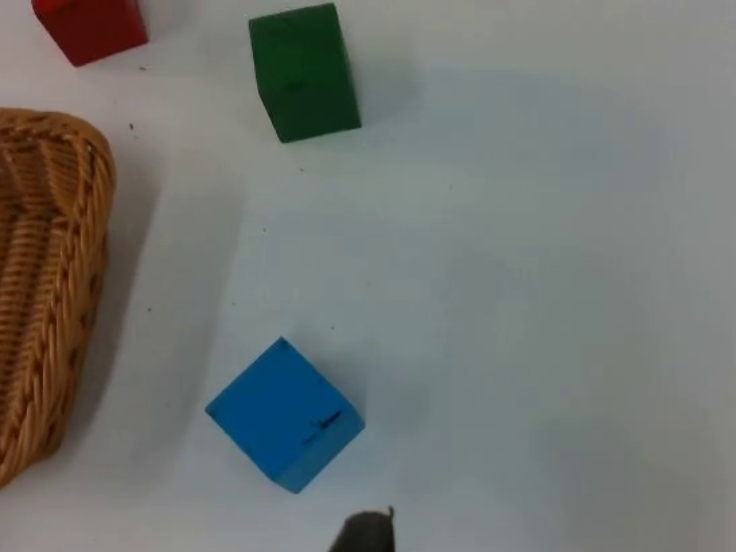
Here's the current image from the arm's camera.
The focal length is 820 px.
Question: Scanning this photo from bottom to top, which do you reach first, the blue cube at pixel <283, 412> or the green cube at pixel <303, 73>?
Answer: the blue cube

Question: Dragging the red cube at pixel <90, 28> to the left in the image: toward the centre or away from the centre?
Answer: away from the centre

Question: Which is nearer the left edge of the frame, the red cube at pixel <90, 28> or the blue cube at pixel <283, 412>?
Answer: the red cube

